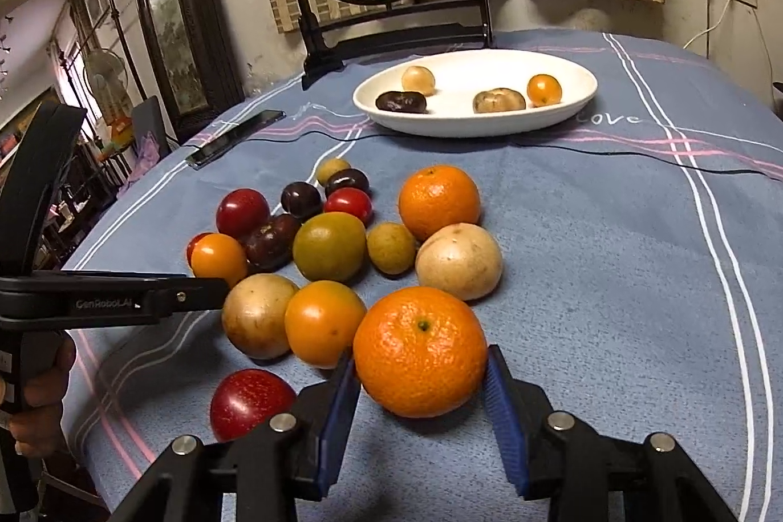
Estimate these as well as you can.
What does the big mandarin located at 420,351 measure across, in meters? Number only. 0.042
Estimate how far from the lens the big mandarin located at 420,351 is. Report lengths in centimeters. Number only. 10.1
